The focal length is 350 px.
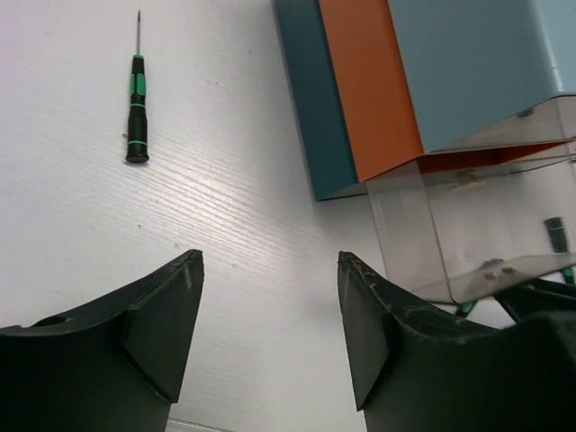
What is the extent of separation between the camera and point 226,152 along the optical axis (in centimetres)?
33.5

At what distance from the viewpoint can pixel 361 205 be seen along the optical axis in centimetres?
37.8

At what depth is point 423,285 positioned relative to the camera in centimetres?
23.9

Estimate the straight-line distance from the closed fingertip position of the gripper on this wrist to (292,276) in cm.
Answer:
19.4

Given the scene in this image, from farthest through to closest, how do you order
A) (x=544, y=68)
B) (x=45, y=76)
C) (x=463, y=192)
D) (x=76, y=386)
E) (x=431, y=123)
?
(x=463, y=192) > (x=45, y=76) > (x=431, y=123) > (x=544, y=68) > (x=76, y=386)

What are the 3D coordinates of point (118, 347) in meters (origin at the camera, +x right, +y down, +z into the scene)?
(-0.035, 0.027, 0.075)

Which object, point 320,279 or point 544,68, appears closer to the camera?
point 544,68

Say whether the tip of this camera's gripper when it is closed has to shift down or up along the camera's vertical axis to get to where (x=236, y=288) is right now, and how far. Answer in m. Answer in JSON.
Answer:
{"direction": "down", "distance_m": 0.045}

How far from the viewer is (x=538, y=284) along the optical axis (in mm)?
261

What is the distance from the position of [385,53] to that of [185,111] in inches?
7.34

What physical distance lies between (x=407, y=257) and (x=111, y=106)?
27.5 centimetres

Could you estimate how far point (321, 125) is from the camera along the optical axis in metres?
0.318

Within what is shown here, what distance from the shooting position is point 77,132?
11.57 inches

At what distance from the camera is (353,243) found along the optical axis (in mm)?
367

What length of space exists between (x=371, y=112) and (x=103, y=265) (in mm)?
239

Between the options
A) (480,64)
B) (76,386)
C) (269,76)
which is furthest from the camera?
(269,76)

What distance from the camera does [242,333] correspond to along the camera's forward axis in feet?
1.032

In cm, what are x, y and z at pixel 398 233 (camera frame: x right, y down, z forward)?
(8.4, 1.0, 25.4)

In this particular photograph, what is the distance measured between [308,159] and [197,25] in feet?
0.561

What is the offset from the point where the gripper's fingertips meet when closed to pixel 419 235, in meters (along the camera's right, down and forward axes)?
(0.098, -0.006, 0.086)

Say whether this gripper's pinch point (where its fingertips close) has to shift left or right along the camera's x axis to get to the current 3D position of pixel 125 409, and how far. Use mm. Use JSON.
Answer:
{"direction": "left", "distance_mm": 30}

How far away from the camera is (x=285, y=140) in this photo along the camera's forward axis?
1.176 ft

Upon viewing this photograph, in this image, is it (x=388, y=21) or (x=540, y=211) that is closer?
(x=388, y=21)

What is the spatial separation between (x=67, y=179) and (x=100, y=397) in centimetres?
26.5

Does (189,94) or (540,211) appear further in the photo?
(540,211)

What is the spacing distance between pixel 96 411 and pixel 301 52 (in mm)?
334

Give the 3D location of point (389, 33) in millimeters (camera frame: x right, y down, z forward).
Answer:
(69, -118, 222)
